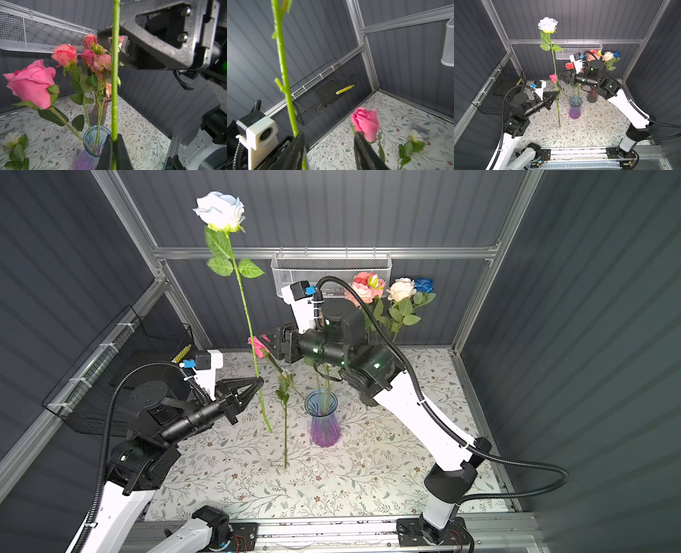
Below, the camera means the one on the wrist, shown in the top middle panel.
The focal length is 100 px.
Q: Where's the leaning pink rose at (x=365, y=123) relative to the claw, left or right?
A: Right.
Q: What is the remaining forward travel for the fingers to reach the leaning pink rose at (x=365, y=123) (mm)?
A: 58 mm.
